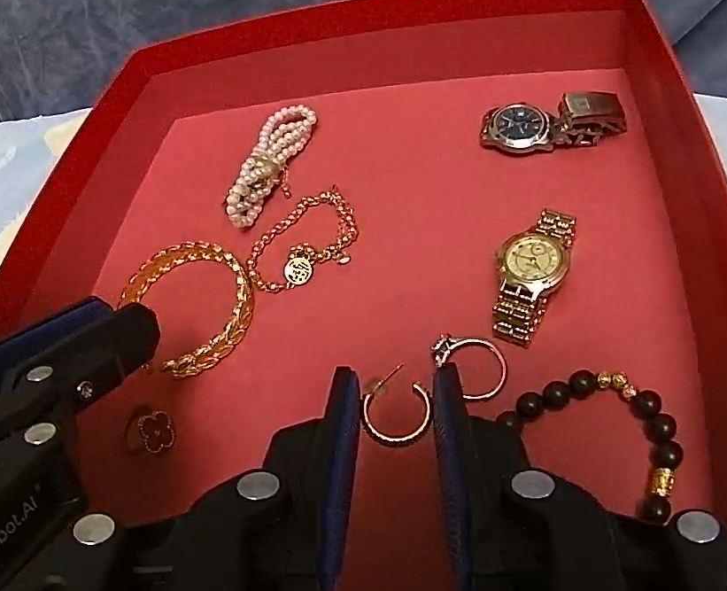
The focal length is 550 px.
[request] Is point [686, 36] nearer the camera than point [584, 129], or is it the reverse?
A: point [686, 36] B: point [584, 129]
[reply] B
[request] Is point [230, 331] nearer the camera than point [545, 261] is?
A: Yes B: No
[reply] B
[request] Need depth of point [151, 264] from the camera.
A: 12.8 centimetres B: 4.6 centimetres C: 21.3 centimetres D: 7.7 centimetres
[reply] C
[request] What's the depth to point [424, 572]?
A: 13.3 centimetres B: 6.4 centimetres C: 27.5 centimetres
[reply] A
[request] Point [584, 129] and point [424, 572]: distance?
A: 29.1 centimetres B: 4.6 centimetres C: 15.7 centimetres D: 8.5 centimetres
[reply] C
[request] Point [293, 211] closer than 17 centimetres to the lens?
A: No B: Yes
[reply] A
